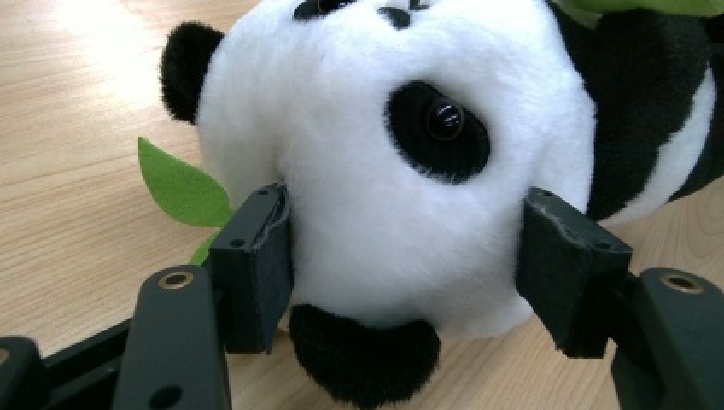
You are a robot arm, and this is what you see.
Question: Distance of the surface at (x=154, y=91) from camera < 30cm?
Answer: Yes.

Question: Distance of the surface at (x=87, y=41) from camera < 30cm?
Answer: Yes.

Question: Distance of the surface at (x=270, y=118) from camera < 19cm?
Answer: Yes.

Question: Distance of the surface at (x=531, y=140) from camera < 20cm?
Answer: Yes.

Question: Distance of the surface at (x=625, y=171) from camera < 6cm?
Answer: No.

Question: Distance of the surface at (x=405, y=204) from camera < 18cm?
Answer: Yes.

